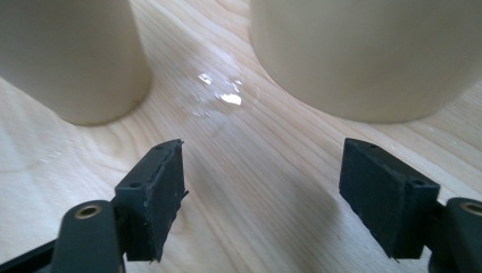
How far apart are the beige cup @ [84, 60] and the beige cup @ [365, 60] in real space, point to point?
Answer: 11.0 cm
